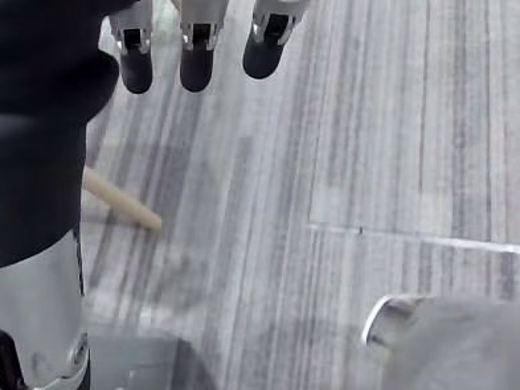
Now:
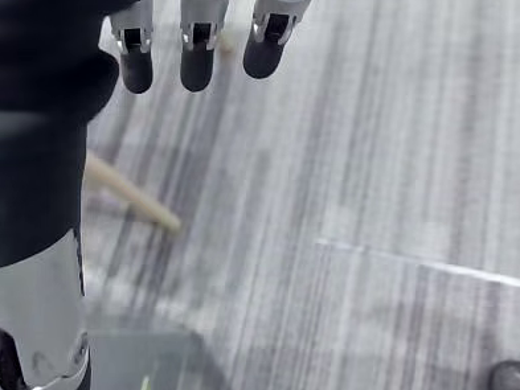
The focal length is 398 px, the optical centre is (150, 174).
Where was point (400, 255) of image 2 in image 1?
[398, 234]
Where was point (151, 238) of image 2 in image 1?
[133, 241]
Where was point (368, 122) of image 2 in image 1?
[351, 96]
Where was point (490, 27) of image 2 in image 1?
out of view
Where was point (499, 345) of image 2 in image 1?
[519, 323]
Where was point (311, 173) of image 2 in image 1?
[296, 156]
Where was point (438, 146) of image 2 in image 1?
[429, 112]
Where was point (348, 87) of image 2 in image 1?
[328, 64]
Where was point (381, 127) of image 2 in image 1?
[366, 100]
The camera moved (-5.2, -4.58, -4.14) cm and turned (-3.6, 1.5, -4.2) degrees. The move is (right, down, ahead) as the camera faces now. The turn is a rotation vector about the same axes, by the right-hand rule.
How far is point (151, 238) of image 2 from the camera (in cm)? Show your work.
Match in image 1: (133, 241)
Lens distortion: small
With the camera's turn undone = (133, 241) rotated by (3.6, -1.5, 4.2) degrees = (119, 214)
Parallax in x = 119 − 151 = -32 px
Pixels from centre = 119 − 150 = -31 px
Depth = (focal length × move right − pixels from centre × move ahead) ÷ parallax = (398 × (-5.2) − (-31) × (-4.14)) ÷ (-32) = (-2069.6 − 128.34) ÷ (-32) = -2197.94 ÷ (-32) = 68.7 cm
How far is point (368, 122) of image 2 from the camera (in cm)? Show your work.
Match in image 1: (351, 96)
Lens distortion: small
With the camera's turn undone = (351, 96) rotated by (3.6, -1.5, 4.2) degrees = (347, 86)
Parallax in y = 86 − 122 = -36 px
Pixels from centre = 86 − 174 = -88 px
Depth = (focal length × move down − pixels from centre × move ahead) ÷ parallax = (398 × (-4.58) − (-88) × (-4.14)) ÷ (-36) = (-1822.84 − 364.32) ÷ (-36) = -2187.16 ÷ (-36) = 60.8 cm
